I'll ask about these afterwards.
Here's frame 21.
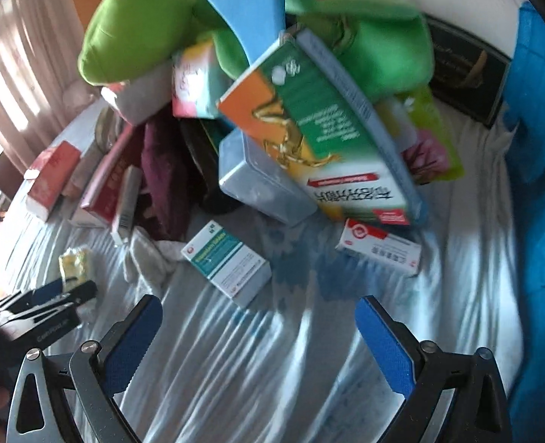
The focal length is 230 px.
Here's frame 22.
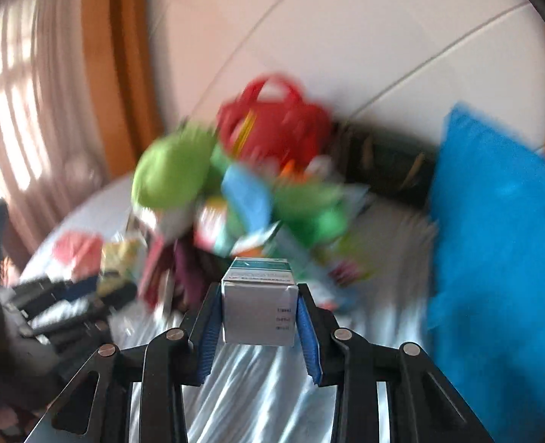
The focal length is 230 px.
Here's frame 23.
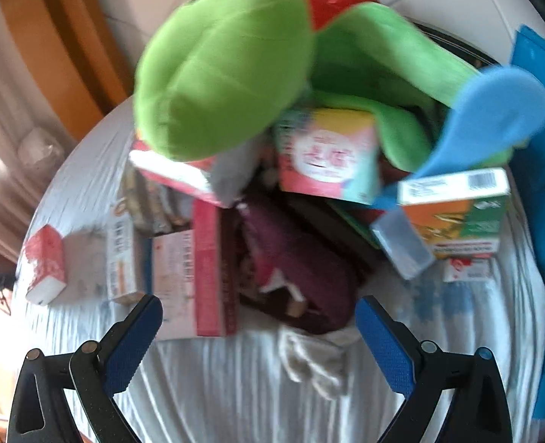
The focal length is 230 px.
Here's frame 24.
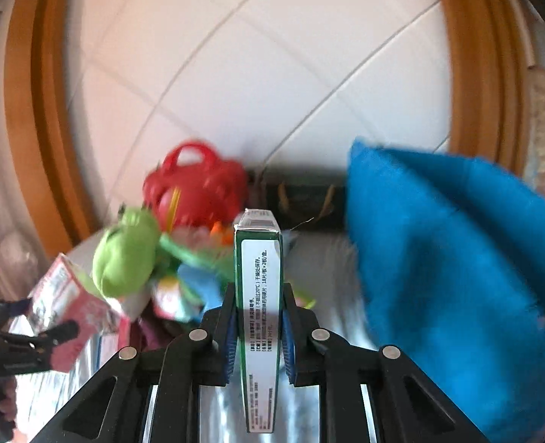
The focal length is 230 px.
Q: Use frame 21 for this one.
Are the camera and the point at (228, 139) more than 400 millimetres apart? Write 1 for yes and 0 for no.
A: 0
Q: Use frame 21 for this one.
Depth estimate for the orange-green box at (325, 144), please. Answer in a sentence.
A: The camera is 122 millimetres from the orange-green box at (325, 144).
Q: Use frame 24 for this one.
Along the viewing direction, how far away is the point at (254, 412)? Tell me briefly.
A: 89 millimetres from the camera.
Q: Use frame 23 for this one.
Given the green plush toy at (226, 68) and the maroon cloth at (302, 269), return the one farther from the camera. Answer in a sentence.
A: The maroon cloth is further away.
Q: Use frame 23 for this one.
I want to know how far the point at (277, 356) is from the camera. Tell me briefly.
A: 186 millimetres from the camera.
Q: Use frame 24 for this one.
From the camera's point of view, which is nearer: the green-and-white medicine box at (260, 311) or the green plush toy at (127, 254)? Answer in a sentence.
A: The nearer one is the green-and-white medicine box.
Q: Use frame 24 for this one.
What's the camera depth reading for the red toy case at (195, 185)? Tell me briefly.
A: About 564 millimetres from the camera.
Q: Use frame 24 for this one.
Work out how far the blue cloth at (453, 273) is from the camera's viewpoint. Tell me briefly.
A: Roughly 156 millimetres.
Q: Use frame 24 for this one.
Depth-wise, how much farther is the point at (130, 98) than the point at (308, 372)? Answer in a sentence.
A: The point at (130, 98) sits 572 millimetres further back.
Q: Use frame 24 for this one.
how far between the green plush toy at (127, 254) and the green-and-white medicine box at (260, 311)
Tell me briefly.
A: ~296 millimetres
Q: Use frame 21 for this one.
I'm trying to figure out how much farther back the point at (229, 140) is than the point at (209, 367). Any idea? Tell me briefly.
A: About 38 millimetres.
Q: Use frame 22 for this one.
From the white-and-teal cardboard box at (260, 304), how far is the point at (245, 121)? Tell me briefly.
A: 479 millimetres or so.
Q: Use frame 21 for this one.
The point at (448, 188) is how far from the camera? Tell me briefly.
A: Estimated at 183 millimetres.
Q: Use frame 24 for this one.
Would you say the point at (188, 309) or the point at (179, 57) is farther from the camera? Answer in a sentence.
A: The farther one is the point at (179, 57).
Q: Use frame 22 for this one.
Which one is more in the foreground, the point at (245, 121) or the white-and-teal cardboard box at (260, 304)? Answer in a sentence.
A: The white-and-teal cardboard box at (260, 304) sits closer.
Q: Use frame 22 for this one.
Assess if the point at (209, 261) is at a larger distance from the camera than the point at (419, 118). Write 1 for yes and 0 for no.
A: 0
